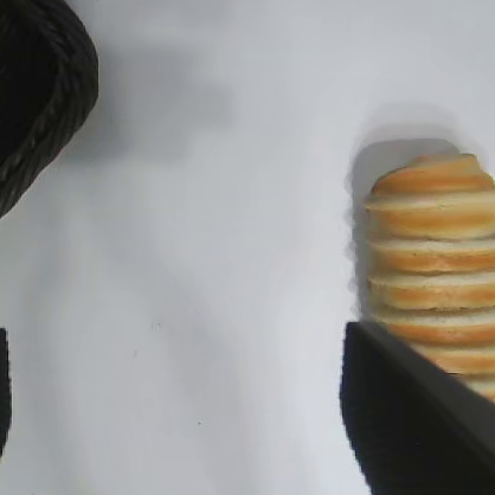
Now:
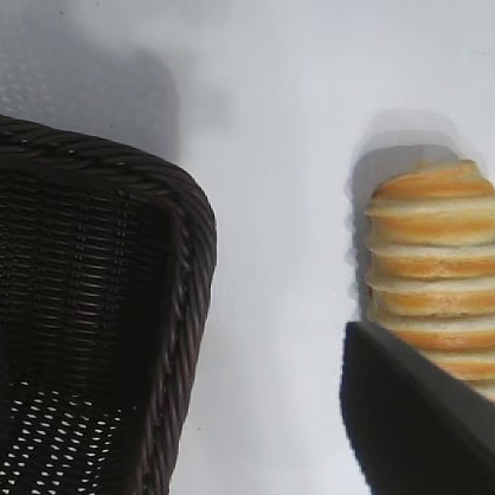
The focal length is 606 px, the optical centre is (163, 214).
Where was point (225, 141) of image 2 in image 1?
[224, 134]
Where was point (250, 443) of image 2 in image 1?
[248, 437]
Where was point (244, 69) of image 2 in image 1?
[243, 62]
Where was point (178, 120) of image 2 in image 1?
[177, 113]
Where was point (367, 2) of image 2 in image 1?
out of view
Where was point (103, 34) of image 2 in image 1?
[102, 27]
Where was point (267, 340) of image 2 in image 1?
[265, 334]
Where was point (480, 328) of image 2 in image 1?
[479, 322]
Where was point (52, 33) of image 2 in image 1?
hidden
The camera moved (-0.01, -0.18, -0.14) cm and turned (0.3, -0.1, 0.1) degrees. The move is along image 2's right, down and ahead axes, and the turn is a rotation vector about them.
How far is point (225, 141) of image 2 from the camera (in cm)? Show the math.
In image 1: (224, 134)
Lens distortion: small
With the camera's turn undone = (224, 134) rotated by (-0.3, 0.1, -0.1) degrees = (225, 137)
Shift in y = 137 - 141 = -4 px, too small to triangulate
Depth by eye ≈ 33.6 cm
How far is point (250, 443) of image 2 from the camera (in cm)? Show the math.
In image 1: (248, 437)
Lens distortion: small
With the camera's turn undone = (248, 437) rotated by (-0.3, 0.1, -0.1) degrees = (250, 441)
Shift in y = 441 - 443 = -2 px, too small to triangulate
Depth by eye ≈ 33.9 cm
